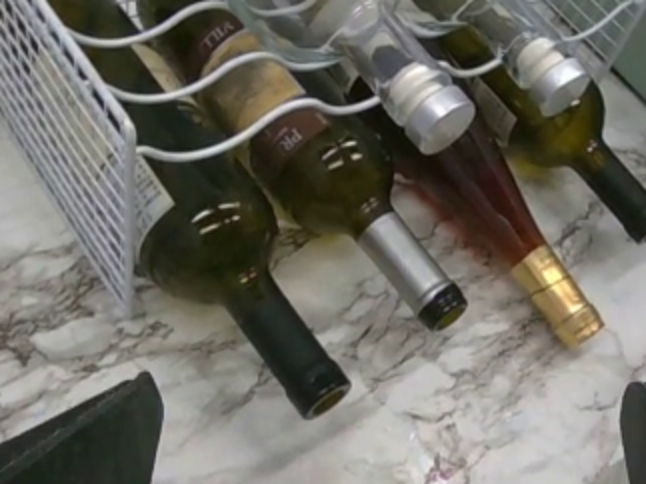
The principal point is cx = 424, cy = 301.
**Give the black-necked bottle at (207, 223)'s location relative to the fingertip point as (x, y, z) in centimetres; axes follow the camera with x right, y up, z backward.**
[-10.0, 5.8, -23.7]

